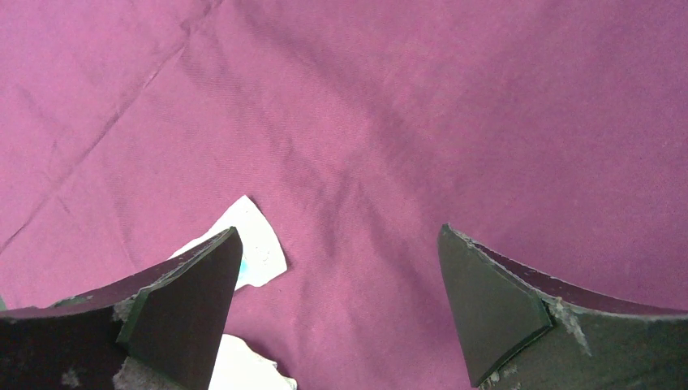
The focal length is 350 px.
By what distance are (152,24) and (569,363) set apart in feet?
1.07

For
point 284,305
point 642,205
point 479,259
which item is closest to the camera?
point 479,259

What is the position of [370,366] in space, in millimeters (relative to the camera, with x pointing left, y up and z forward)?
(-17, -105, 216)

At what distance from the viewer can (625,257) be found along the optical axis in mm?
183

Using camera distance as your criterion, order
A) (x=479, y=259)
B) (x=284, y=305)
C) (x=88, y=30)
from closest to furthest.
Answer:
(x=479, y=259), (x=284, y=305), (x=88, y=30)

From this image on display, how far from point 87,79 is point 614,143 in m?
0.38

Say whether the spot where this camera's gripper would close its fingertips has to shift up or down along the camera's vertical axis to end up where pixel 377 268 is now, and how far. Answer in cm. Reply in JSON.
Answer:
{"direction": "down", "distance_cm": 2.8}

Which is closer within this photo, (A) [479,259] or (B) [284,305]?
(A) [479,259]

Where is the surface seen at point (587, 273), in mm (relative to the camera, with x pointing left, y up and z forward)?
(-132, -41, 187)

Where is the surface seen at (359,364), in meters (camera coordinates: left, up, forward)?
(-0.011, -0.105, 0.218)

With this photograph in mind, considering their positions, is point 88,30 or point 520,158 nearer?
point 520,158

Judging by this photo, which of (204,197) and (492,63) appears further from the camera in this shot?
(204,197)

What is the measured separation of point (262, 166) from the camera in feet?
0.79

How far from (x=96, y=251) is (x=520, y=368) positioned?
0.31 m

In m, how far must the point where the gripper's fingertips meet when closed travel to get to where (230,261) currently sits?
0.04

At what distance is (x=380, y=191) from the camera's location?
0.717ft

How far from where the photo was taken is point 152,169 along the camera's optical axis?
26.6 cm

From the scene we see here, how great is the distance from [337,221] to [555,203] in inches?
4.94

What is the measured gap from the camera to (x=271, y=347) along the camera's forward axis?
9.22 inches

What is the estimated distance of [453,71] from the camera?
0.21 metres

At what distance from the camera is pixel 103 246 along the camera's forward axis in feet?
0.90

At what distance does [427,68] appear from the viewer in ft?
0.70

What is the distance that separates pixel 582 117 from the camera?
0.19 metres

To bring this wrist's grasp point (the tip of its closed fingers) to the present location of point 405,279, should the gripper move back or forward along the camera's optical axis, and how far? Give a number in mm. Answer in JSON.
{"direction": "forward", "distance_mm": 63}

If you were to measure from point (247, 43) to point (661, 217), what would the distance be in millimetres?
270

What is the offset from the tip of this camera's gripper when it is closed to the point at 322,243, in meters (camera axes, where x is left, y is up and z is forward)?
(0.011, -0.014, 0.078)

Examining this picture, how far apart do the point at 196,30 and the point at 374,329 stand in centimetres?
24.7
